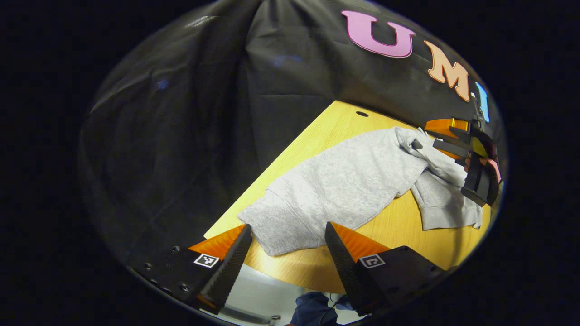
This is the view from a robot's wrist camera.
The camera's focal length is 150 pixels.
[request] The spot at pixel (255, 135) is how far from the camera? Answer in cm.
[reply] 69 centimeters
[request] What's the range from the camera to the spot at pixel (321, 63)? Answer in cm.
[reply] 45 centimeters
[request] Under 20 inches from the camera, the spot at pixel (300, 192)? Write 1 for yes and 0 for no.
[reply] 1
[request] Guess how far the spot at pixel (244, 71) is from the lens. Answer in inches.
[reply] 18 inches
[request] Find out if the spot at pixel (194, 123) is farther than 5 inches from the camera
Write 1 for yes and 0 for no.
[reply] 1
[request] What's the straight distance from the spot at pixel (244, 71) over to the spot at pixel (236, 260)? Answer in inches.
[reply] 26 inches
